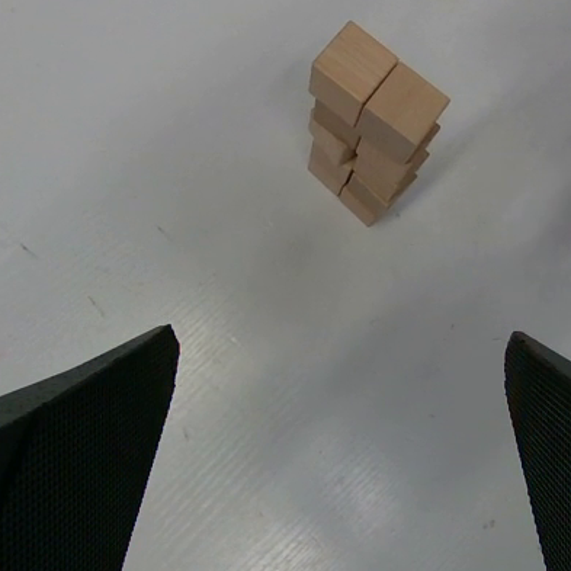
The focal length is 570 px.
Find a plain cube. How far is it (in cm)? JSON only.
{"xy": [350, 69], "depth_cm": 26.1}
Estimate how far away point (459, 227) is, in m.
0.42
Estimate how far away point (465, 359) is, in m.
0.40
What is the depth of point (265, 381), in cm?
38.0
